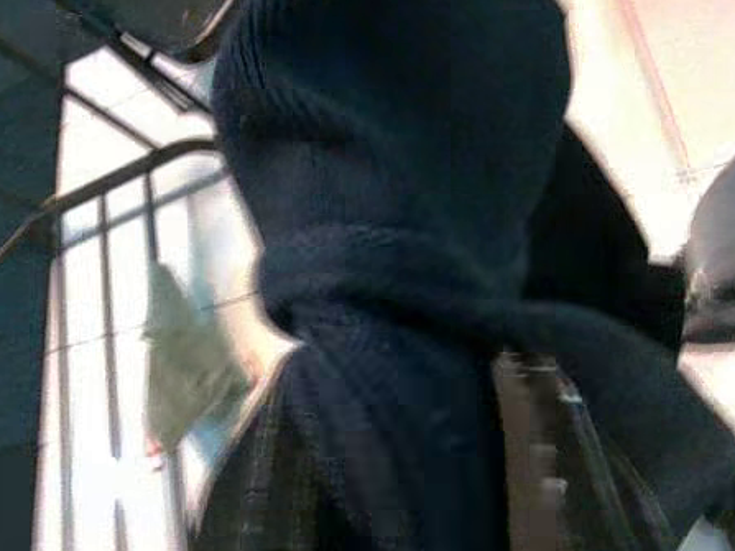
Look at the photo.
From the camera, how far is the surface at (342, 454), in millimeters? 74 mm.
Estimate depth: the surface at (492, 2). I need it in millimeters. 121 mm.
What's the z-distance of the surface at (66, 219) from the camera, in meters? 1.406 m.
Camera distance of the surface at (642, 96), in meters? 1.013 m.
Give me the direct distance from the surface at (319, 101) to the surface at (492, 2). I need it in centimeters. 4.5 cm.
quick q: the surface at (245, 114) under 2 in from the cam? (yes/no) No.
